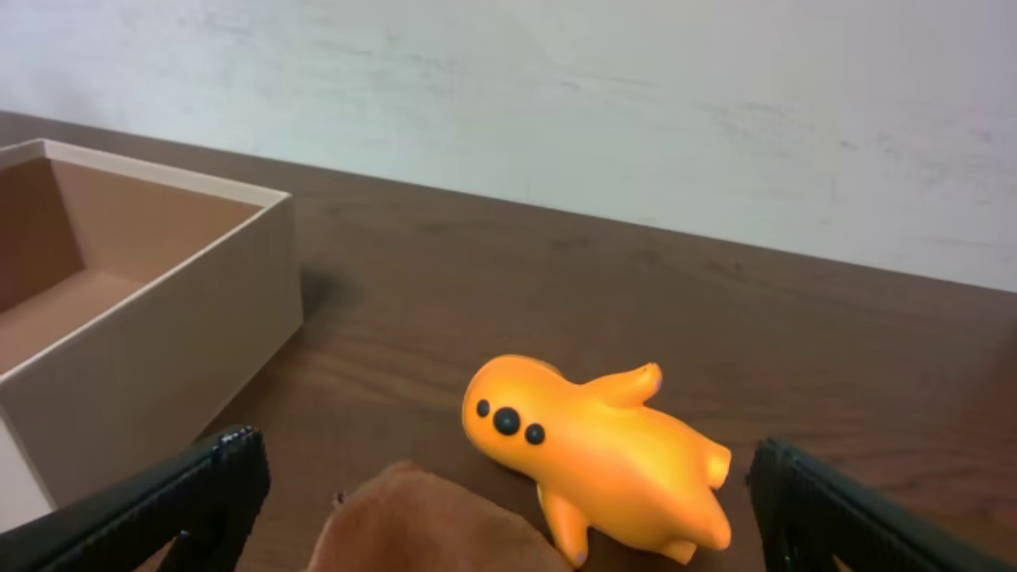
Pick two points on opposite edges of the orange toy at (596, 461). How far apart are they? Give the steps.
Real span ≈ 11.4 cm
Endpoints: (499, 461), (728, 461)
Span in the image = 728 − 499 = 229 px
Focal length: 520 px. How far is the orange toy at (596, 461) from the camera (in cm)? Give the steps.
Depth = focal length × real span ÷ span in the image = 520 × 11.4 ÷ 229 = 25.9 cm
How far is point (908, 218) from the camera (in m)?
0.57
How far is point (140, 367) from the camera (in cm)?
23.5
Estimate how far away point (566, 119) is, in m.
0.56
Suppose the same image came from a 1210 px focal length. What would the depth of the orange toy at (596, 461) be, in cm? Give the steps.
Depth = focal length × real span ÷ span in the image = 1210 × 11.4 ÷ 229 = 60.2 cm
